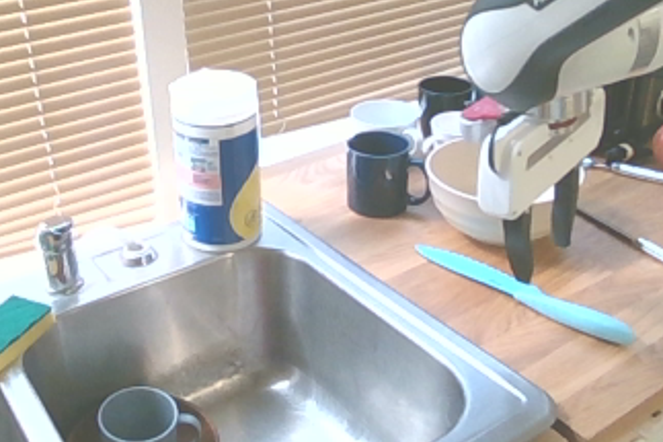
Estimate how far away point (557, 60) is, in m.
0.585
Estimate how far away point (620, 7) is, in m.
0.521
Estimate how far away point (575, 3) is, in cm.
54.9
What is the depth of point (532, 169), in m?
0.753
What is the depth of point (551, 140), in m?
0.777
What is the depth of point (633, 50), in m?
0.627
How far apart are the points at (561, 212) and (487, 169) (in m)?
0.173
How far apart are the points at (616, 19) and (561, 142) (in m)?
0.280
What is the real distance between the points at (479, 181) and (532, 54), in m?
0.184
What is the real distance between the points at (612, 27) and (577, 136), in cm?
29.4
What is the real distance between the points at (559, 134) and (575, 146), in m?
0.039
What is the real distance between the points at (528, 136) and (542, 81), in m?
0.145
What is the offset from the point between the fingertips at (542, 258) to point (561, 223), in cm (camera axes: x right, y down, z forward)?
2.5, -3.4, 1.6
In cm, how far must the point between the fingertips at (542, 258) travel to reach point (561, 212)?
5.2
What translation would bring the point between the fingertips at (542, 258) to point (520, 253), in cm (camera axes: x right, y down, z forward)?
-4.0, -1.1, -4.8
